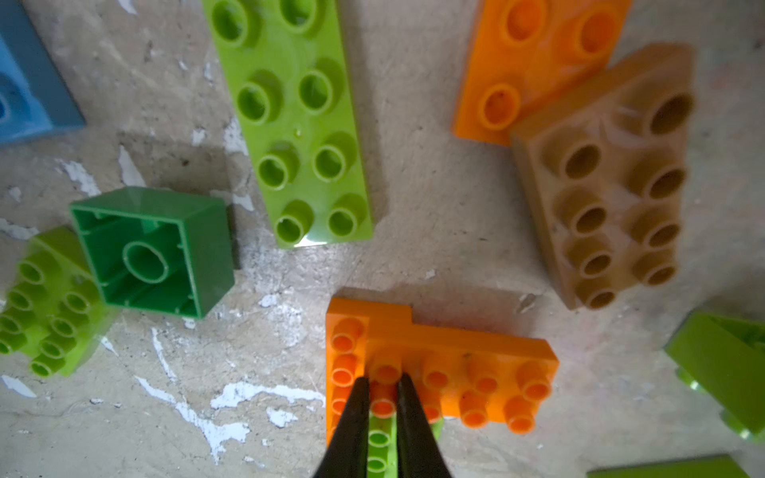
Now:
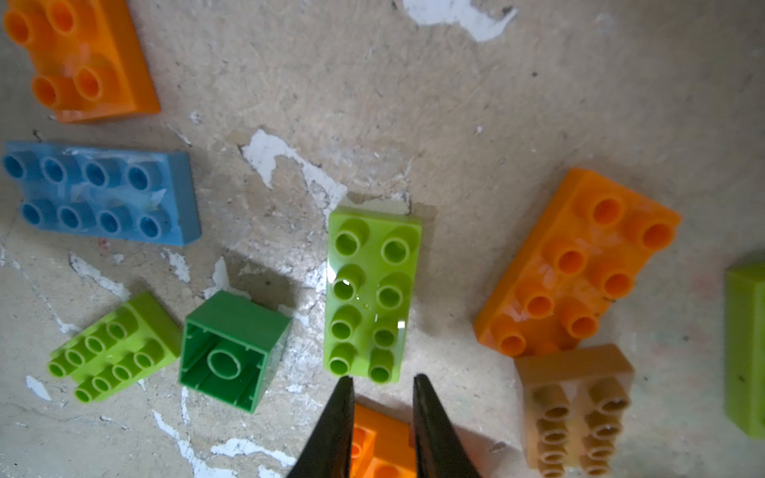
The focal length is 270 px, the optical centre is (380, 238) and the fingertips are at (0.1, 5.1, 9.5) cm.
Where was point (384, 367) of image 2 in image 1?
[344, 210]
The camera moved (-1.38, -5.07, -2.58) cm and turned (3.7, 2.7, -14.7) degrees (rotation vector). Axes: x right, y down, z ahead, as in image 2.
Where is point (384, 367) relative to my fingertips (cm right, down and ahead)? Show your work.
Match in image 1: (344, 210)
Lens distortion: small
Corrected for the turn = (344, 210) rotated by (-3.7, -2.7, 14.7) degrees = (337, 217)
Shift in y = 217 - 367 = -150 px
Pixels from centre = 217 - 238 = -21 px
Depth = (focal length * move down - pixels from centre * move ahead) / shift = (270 * (-5.07) - (-21) * (-2.58)) / (-150) = (-1368.9 - 54.18) / (-150) = -1423.08 / (-150) = 9.5 cm
Right of the camera ~ 0.1 cm
Down from the camera ~ 4.2 cm
From the fingertips = (right, down, depth) - fingertips = (0.1, 4.2, 9.5) - (0.1, 5.1, 9.5) = (0.0, -0.9, 0.0) cm
Would closing now pinch that exact spot? yes
